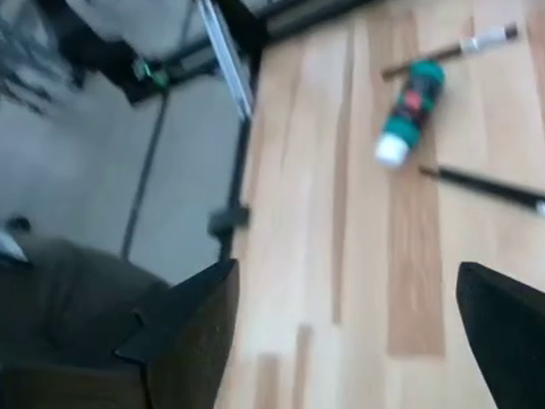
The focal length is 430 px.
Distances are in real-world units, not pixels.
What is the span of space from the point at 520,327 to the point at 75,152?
10.247 ft

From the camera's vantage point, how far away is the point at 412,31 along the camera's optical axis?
1.481 feet

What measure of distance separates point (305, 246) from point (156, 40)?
109.81 inches

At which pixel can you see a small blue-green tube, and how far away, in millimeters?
[409,108], 375 millimeters

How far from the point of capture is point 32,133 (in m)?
3.131

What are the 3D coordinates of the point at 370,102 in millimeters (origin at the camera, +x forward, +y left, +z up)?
(449, -105, 109)

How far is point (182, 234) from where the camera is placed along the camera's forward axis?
6.253ft

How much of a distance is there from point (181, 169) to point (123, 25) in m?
1.797

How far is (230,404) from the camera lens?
40.7cm

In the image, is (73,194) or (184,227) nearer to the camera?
(184,227)

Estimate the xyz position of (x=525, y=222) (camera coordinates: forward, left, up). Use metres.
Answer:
(0.308, -0.192, -0.013)

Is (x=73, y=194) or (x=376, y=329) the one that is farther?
(x=73, y=194)

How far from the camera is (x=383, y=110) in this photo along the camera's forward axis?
43.3 centimetres

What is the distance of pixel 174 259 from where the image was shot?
6.140ft

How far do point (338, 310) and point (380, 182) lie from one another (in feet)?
0.413

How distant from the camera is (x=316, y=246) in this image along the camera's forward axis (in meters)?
0.418

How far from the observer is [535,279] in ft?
0.951

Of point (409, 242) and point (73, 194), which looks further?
point (73, 194)
